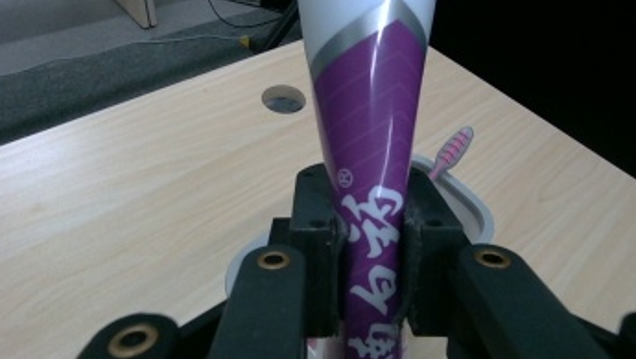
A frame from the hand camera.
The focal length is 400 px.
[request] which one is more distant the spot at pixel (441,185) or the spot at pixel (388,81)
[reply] the spot at pixel (441,185)
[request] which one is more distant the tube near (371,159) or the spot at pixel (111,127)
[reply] the spot at pixel (111,127)
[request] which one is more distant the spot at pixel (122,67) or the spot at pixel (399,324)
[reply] the spot at pixel (122,67)
